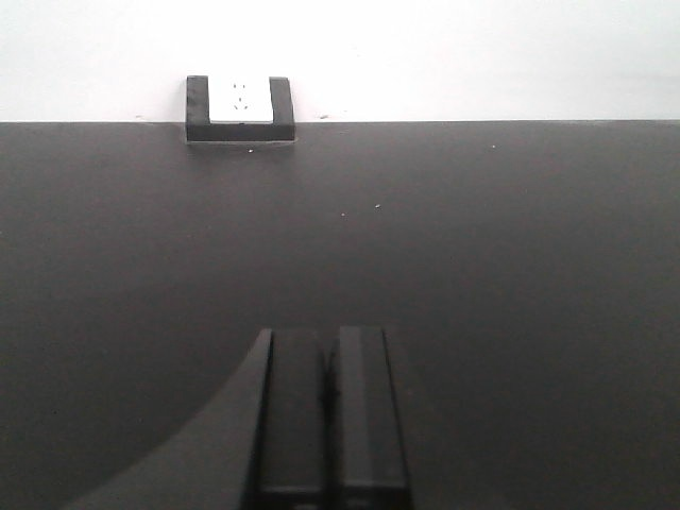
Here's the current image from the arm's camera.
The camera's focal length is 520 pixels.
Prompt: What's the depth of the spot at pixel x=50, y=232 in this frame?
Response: about 47.7cm

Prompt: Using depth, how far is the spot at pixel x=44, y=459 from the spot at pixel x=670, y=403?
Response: about 36.4cm

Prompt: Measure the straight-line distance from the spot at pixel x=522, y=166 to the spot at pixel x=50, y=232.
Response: about 56.3cm

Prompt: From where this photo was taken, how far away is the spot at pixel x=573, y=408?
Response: about 32.0cm

